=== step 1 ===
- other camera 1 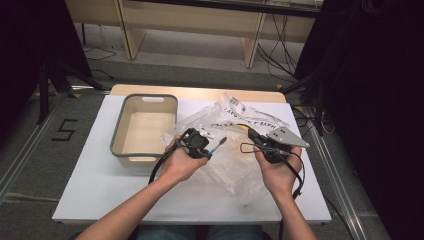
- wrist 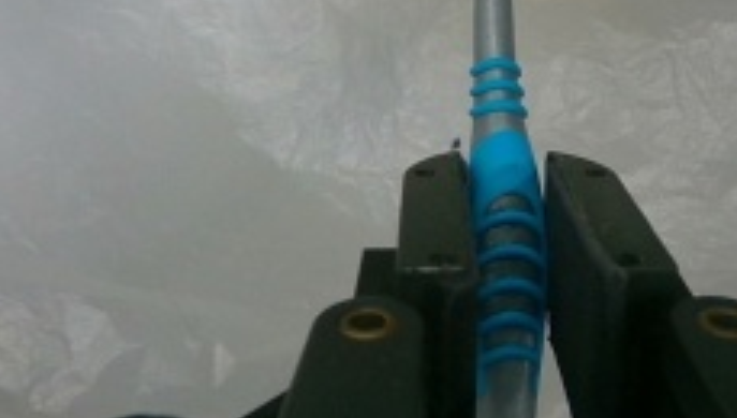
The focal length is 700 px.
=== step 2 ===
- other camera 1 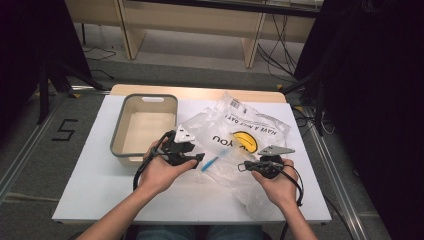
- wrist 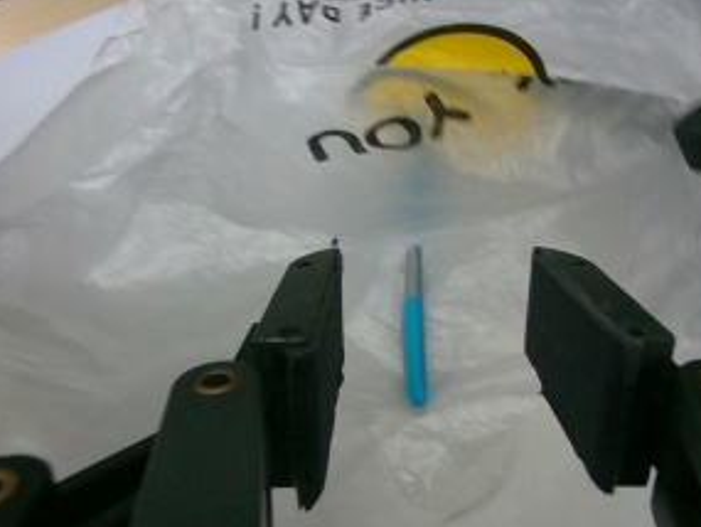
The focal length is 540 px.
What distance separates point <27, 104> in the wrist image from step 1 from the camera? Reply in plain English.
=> The camera is 220mm from point <27, 104> in the wrist image from step 1.
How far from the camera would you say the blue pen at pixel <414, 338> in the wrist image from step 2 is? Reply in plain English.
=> Estimated at 232mm.
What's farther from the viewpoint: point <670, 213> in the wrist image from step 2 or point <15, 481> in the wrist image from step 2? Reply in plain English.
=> Point <670, 213> in the wrist image from step 2 lies farther out.
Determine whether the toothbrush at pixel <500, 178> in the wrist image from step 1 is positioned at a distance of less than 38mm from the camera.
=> No
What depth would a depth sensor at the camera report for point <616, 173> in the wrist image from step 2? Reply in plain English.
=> Roughly 288mm.
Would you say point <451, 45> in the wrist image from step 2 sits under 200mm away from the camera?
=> No
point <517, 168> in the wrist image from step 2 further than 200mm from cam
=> Yes
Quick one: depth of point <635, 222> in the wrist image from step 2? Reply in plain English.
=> About 270mm from the camera.
